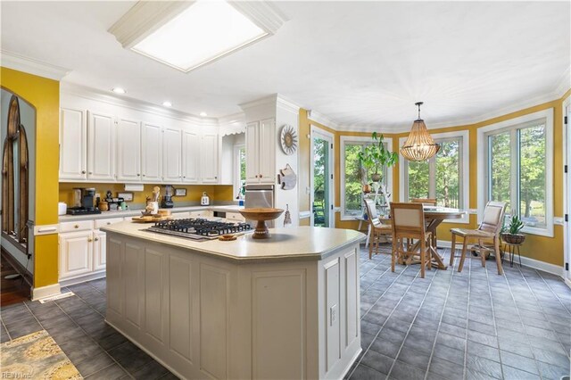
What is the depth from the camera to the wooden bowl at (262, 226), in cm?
174.9
